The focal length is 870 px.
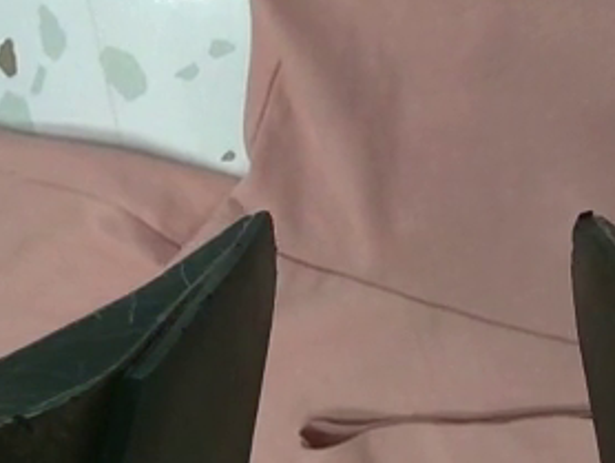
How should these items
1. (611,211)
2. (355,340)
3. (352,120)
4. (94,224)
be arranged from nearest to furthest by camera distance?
(611,211) → (352,120) → (355,340) → (94,224)

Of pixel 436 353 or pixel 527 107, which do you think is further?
pixel 436 353

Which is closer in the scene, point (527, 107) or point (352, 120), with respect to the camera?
point (527, 107)

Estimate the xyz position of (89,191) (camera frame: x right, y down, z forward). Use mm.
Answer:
(-70, -14, 296)

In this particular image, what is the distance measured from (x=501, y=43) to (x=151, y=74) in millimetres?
111

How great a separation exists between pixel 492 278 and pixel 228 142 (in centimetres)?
8.8

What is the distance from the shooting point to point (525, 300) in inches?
9.34

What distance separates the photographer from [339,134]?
0.808 ft

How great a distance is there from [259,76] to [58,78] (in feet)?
0.243

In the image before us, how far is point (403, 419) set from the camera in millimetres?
270

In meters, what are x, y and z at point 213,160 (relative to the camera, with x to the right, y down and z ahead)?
(-0.028, -0.022, 0.270)

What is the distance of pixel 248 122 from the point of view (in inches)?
10.20

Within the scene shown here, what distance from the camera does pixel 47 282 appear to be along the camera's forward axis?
0.319 meters

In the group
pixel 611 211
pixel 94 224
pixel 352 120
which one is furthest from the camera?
pixel 94 224

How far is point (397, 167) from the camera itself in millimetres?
241

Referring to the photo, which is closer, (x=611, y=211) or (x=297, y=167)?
(x=611, y=211)

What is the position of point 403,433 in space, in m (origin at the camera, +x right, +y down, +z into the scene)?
(0.030, 0.060, 0.270)

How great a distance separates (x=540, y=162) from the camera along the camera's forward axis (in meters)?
0.222

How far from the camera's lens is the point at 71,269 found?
0.311 m

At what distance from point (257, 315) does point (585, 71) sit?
116 millimetres

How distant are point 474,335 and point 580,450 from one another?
44 millimetres

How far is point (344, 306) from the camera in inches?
10.44

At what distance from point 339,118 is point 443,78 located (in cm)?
3.4
